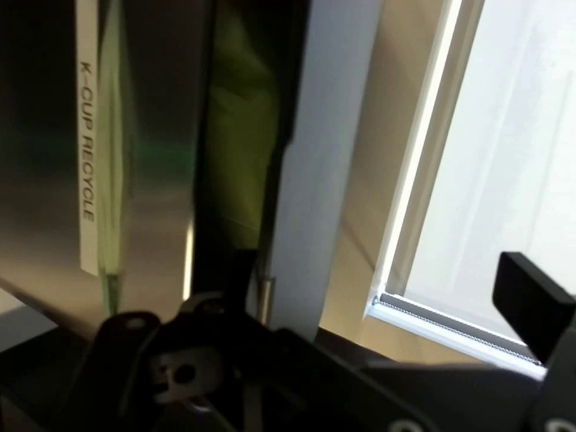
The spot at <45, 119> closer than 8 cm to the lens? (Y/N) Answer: N
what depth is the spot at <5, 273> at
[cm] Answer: 25.3 cm
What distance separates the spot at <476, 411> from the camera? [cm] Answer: 8.3 cm
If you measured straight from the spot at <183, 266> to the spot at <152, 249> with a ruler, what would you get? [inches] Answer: 0.7 in
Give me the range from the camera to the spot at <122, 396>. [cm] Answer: 8.4 cm
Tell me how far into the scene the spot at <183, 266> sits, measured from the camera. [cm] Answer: 16.8 cm
